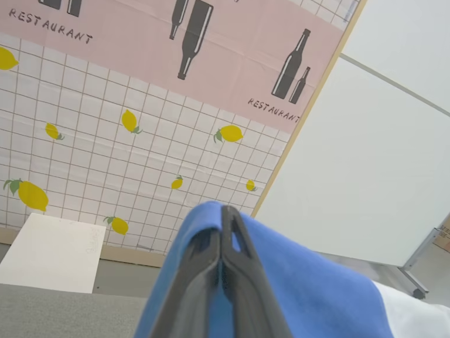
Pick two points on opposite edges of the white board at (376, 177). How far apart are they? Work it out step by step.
Actual span ≈ 75.7 cm
Edges: (335, 254), (419, 101)
Span in pixels = √((419 - 335)² + (254 - 101)²) = 175 px
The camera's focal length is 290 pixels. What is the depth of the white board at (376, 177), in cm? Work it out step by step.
Depth = focal length · actual span / span in pixels = 290 · 75.7 / 175 = 125.4 cm
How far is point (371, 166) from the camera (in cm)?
117.9
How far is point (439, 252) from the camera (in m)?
2.318
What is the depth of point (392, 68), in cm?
97.4
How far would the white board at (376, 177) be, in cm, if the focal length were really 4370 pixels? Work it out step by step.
Depth = focal length · actual span / span in pixels = 4370 · 75.7 / 175 = 1890.3 cm
